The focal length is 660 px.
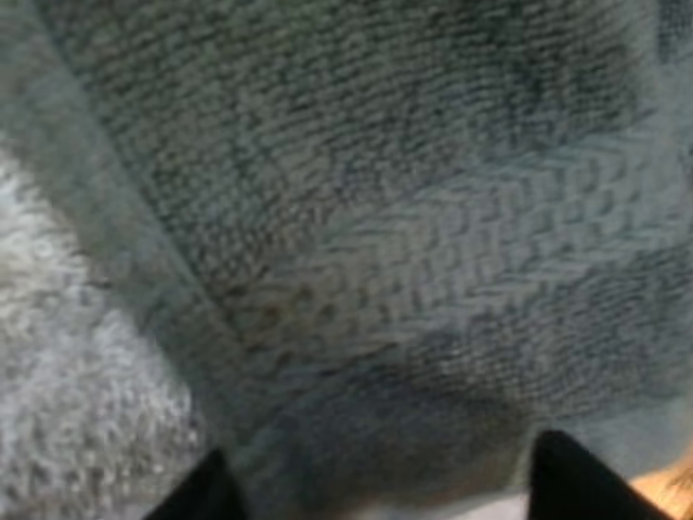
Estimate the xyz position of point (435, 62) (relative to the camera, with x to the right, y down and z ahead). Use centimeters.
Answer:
(1.1, -3.0, 9.4)

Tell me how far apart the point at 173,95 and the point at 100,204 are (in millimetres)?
17

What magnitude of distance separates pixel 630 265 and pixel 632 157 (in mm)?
18

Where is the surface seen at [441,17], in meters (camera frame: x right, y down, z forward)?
(0.011, -0.035, 0.092)

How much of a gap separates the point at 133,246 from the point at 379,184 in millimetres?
34

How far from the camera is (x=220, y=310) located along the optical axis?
0.09m

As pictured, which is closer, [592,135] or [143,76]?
[143,76]

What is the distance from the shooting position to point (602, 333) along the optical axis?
0.369 ft

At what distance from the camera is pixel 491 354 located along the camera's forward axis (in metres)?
0.10

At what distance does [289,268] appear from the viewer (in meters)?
0.09

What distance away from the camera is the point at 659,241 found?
0.364 feet

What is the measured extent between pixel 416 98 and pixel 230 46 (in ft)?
0.09

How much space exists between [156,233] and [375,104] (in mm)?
34

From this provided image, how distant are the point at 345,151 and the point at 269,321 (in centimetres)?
2.6

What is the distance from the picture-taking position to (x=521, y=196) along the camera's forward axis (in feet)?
0.33

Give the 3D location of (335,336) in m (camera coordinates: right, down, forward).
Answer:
(-0.004, 0.009, 0.095)

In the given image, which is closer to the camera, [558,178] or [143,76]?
[143,76]

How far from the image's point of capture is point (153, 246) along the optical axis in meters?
0.09

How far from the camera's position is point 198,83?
3.33 inches

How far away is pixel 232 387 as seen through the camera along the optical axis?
9.3 centimetres
